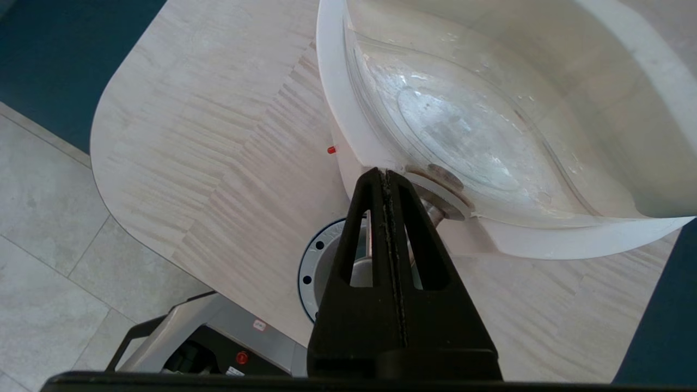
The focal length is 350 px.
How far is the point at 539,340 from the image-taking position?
0.36 metres

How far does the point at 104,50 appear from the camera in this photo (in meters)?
0.76

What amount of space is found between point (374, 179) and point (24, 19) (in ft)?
3.48

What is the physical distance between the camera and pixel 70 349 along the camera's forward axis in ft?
3.62

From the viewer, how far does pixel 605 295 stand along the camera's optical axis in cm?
36.6

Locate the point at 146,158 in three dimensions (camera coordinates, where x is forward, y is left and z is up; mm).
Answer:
(403, 235, 43)

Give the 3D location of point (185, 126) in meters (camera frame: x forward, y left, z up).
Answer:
(0.407, 0.191, 0.080)

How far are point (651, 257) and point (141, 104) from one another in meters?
0.59

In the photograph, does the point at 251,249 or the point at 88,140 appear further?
the point at 88,140

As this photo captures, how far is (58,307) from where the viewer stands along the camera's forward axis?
1.12 metres

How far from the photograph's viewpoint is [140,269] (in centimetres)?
112.5

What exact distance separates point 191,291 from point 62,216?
515 mm

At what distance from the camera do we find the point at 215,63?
1.369 ft

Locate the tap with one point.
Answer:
(437, 213)

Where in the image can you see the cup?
(361, 272)

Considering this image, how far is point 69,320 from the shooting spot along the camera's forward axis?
3.657 feet

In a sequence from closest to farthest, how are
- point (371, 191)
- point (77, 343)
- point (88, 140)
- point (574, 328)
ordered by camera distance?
1. point (371, 191)
2. point (574, 328)
3. point (88, 140)
4. point (77, 343)

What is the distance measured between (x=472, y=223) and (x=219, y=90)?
0.36 metres

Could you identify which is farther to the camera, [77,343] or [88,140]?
[77,343]
